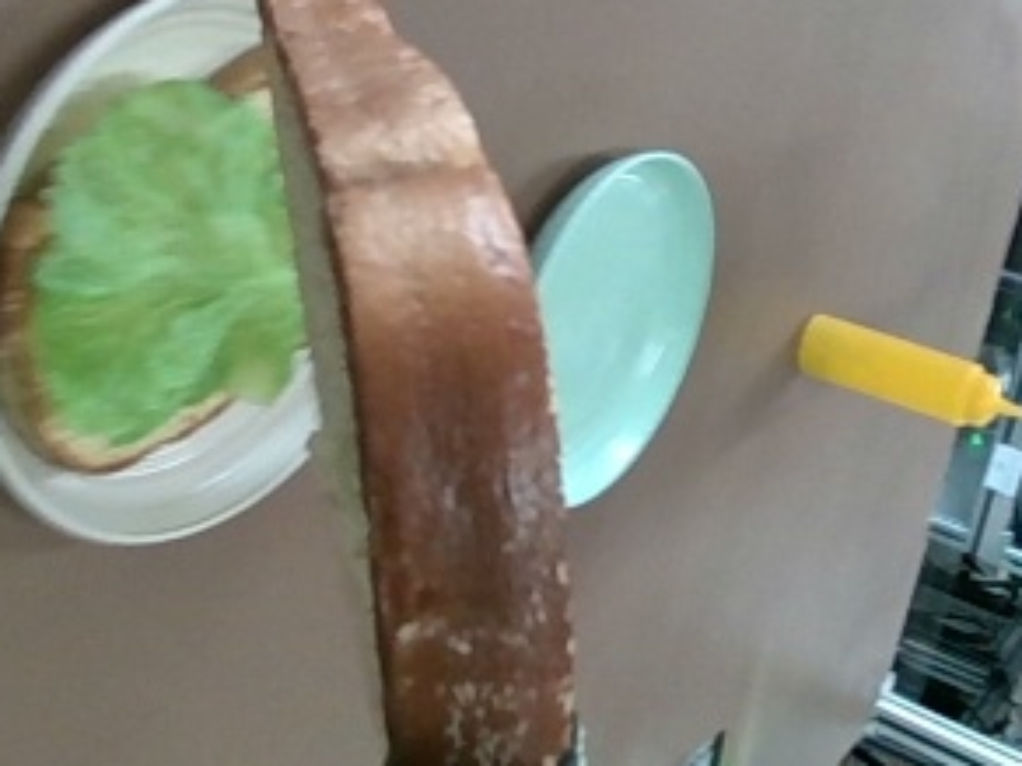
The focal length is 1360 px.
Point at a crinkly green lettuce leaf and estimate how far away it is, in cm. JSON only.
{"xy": [162, 274], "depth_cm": 41.3}
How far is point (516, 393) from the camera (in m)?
0.13
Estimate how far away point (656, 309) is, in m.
0.78
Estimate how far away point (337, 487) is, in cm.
16.5
